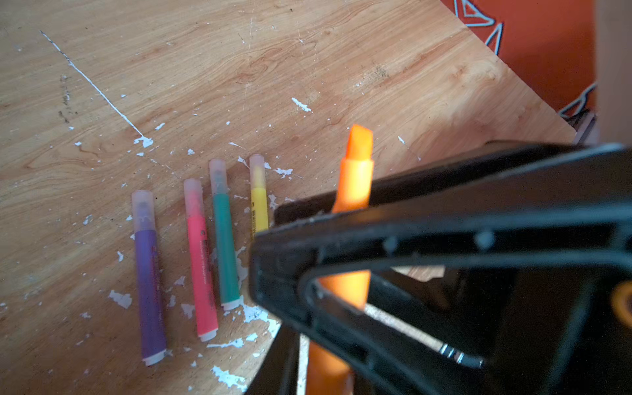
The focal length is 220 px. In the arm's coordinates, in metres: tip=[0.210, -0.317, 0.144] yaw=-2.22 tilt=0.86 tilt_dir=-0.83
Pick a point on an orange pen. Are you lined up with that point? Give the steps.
Orange pen: at (330, 375)
Where the gripper would land if it went straight down: (292, 299)
Offset right in the picture ≈ -0.003 m
Offset up in the picture ≈ -0.011 m
Picture right, in the arm's axes = (cos(yaw), sin(yaw)) = (cos(-2.22), sin(-2.22)) = (-0.605, -0.797)
Picture up, in the arm's axes = (-sin(yaw), cos(yaw)) = (0.797, -0.605)
Move = offset right × picture right + offset up × picture up = -0.003 × (-0.605, -0.797) + (-0.011) × (0.797, -0.605) = (-0.007, 0.009) m
Goal = tip + move = (0.210, -0.317) + (-0.007, 0.009) = (0.203, -0.308) m
Length of the move = √((-0.007)² + 0.009²) = 0.011 m
Lined up (within 0.02 m)? 0.011 < 0.02, so yes
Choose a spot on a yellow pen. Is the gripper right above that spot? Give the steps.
Yellow pen: at (257, 165)
Where the gripper would land if it went straight down: (292, 299)
Offset right in the picture ≈ -0.042 m
Offset up in the picture ≈ 0.123 m
Picture right, in the arm's axes = (cos(yaw), sin(yaw)) = (cos(-2.22), sin(-2.22)) = (-0.605, -0.797)
Picture up, in the arm's axes = (-sin(yaw), cos(yaw)) = (0.797, -0.605)
Move = offset right × picture right + offset up × picture up = -0.042 × (-0.605, -0.797) + 0.123 × (0.797, -0.605) = (0.123, -0.041) m
Goal = tip + move = (0.210, -0.317) + (0.123, -0.041) = (0.333, -0.358) m
Length of the move = √(0.123² + (-0.041)²) = 0.130 m
Lined up (within 0.02 m)? 0.130 ≥ 0.02, so no
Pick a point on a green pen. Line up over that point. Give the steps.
Green pen: at (227, 264)
Where the gripper would land if it went straight down: (292, 299)
Offset right in the picture ≈ -0.060 m
Offset up in the picture ≈ 0.028 m
Picture right, in the arm's axes = (cos(yaw), sin(yaw)) = (cos(-2.22), sin(-2.22)) = (-0.605, -0.797)
Picture up, in the arm's axes = (-sin(yaw), cos(yaw)) = (0.797, -0.605)
Move = offset right × picture right + offset up × picture up = -0.060 × (-0.605, -0.797) + 0.028 × (0.797, -0.605) = (0.059, 0.031) m
Goal = tip + move = (0.210, -0.317) + (0.059, 0.031) = (0.269, -0.286) m
Length of the move = √(0.059² + 0.031²) = 0.067 m
Lined up already (within 0.02 m)? 0.067 ≥ 0.02, so no
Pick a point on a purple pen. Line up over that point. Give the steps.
Purple pen: at (150, 311)
Where the gripper would land if it went straight down: (292, 299)
Offset right in the picture ≈ -0.114 m
Offset up in the picture ≈ -0.006 m
Picture right, in the arm's axes = (cos(yaw), sin(yaw)) = (cos(-2.22), sin(-2.22)) = (-0.605, -0.797)
Picture up, in the arm's axes = (-sin(yaw), cos(yaw)) = (0.797, -0.605)
Move = offset right × picture right + offset up × picture up = -0.114 × (-0.605, -0.797) + (-0.006) × (0.797, -0.605) = (0.064, 0.094) m
Goal = tip + move = (0.210, -0.317) + (0.064, 0.094) = (0.274, -0.223) m
Length of the move = √(0.064² + 0.094²) = 0.114 m
Lined up already (within 0.02 m)? 0.114 ≥ 0.02, so no
